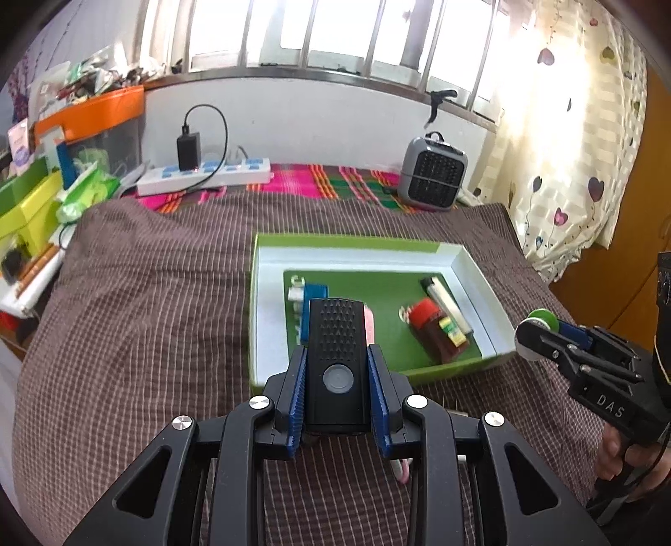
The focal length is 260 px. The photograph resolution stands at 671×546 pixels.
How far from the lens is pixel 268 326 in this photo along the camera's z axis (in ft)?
0.674

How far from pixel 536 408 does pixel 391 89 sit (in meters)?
0.631

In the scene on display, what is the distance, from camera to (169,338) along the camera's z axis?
178mm

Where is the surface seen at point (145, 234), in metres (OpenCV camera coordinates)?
(-0.225, -0.061, 0.242)

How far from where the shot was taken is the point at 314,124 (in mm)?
497

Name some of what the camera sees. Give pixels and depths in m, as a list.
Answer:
- green box (461,256): 0.289 m
- power strip (204,171): 0.378 m
- black ribbed light (336,336): 0.117 m
- brown checked cover (147,315): 0.188 m
- grey heater (432,174): 0.398 m

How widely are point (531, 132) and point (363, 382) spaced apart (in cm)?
71.2

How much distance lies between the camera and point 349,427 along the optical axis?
9.1cm

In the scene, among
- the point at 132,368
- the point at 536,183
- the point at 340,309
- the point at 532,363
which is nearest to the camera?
the point at 340,309

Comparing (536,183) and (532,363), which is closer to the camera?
(532,363)

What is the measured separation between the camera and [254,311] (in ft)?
0.627

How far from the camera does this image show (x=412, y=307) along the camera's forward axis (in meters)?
0.251

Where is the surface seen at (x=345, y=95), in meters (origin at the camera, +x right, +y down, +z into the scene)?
(0.023, -0.416, 0.457)

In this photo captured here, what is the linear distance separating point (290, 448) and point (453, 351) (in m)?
0.169

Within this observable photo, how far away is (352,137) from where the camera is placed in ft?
1.725

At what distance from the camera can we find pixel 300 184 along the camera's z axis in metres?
0.438

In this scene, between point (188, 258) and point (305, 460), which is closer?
point (305, 460)

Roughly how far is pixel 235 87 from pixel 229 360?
559 millimetres
